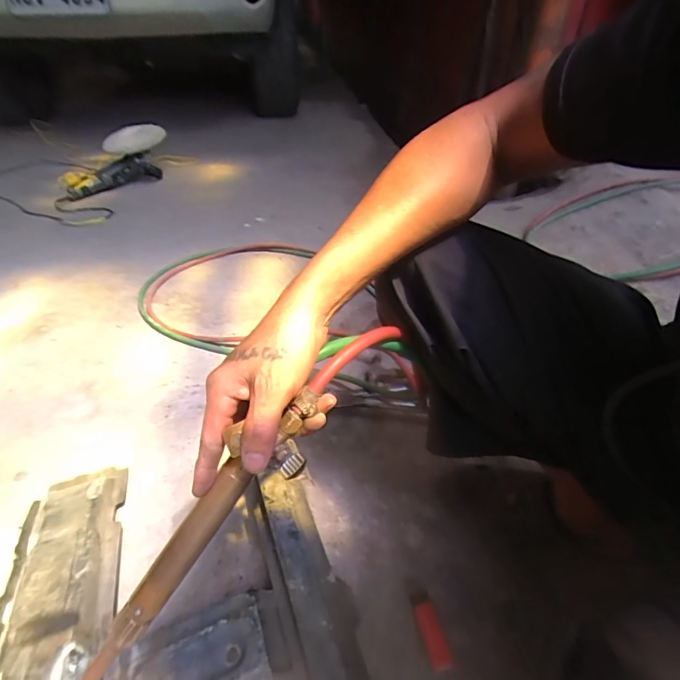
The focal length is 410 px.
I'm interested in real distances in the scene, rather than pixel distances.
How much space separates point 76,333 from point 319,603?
80.9cm

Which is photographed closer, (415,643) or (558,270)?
(558,270)

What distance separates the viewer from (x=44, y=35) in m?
1.784

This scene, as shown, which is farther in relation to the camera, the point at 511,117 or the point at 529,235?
the point at 529,235

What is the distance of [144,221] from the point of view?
1.350 meters

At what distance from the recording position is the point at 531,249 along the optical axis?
43.2 cm

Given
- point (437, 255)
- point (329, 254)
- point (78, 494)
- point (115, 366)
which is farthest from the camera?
point (115, 366)

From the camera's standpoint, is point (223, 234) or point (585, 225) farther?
point (223, 234)

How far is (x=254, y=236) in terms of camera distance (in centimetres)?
133.8

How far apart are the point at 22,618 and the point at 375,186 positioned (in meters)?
0.560

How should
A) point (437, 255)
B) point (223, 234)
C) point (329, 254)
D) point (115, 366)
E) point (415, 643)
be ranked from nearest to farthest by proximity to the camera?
point (329, 254) → point (437, 255) → point (415, 643) → point (115, 366) → point (223, 234)

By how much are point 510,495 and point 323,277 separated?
0.442m

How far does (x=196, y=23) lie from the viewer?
1831 mm

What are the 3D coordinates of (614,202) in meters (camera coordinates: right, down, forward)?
(0.719, -0.359, 1.068)

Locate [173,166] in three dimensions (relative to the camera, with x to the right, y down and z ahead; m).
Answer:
(-0.680, -0.707, 1.669)

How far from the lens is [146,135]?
154.4 centimetres

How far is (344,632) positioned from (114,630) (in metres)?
0.221

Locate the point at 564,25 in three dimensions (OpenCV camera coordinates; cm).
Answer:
(70.9, -99.3, 129.1)

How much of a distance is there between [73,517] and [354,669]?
0.395m

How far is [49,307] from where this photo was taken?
100.1 cm

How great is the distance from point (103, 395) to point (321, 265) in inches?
26.04

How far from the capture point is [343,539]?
0.582m

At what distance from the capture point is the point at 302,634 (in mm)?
415
